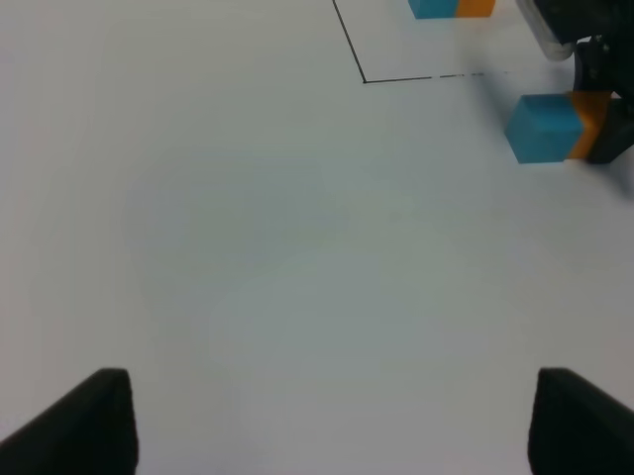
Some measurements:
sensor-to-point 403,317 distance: 39 cm.
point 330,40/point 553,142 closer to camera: Point 553,142.
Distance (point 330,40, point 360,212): 20 cm.
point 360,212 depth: 43 cm.
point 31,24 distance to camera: 52 cm.
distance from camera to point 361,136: 48 cm.
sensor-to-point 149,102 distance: 48 cm.
